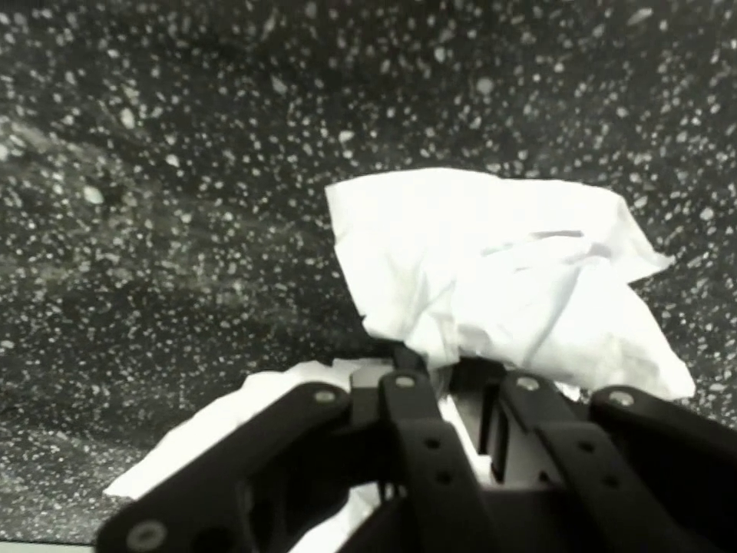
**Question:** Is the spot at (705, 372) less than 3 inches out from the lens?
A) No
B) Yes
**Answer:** A

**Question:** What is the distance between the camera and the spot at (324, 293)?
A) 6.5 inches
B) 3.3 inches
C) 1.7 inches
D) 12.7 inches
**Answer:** A

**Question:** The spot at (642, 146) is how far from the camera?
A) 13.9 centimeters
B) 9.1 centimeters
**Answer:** A

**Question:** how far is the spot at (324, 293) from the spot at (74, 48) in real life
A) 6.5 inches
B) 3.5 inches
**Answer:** B

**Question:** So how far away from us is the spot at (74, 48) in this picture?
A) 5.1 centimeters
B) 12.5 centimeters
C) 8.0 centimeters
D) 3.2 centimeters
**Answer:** B

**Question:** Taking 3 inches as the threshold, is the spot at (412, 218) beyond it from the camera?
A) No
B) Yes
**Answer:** B

